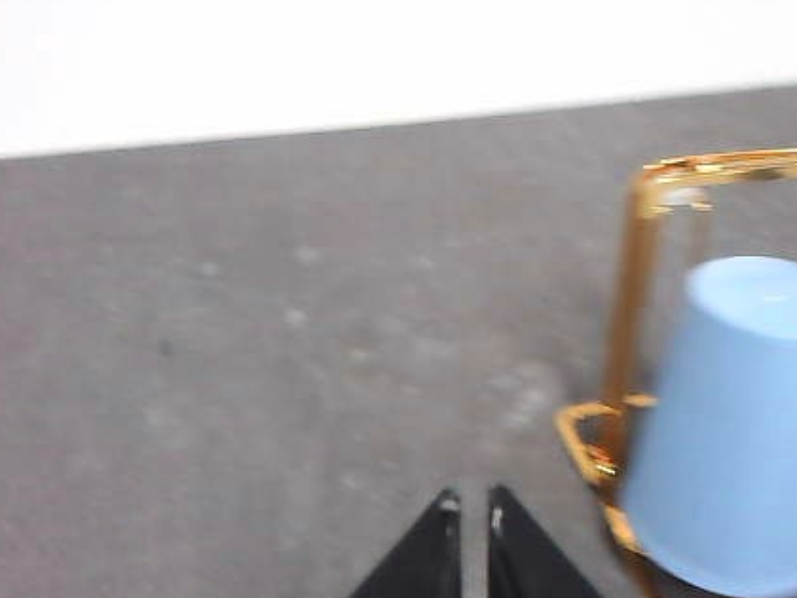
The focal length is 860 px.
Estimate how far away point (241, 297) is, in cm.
55.7
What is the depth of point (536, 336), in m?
0.529
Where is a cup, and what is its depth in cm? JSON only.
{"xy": [737, 458], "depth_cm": 30.3}
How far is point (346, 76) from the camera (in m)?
0.746
